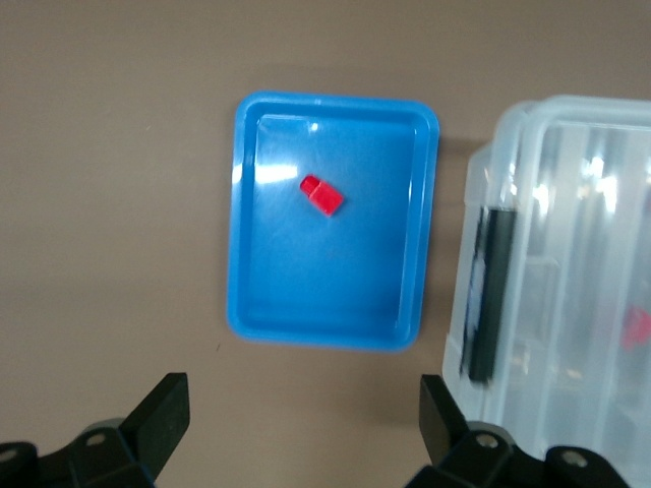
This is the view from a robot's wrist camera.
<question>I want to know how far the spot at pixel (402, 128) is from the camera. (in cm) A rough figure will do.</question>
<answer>53 centimeters</answer>
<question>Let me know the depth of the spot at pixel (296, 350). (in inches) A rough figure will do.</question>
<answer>23 inches</answer>
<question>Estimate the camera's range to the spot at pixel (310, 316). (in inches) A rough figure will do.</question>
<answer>22 inches</answer>
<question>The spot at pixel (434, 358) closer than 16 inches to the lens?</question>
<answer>No</answer>
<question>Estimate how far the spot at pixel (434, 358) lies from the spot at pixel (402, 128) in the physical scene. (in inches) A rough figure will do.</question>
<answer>13 inches</answer>
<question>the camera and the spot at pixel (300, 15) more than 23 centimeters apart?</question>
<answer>Yes</answer>
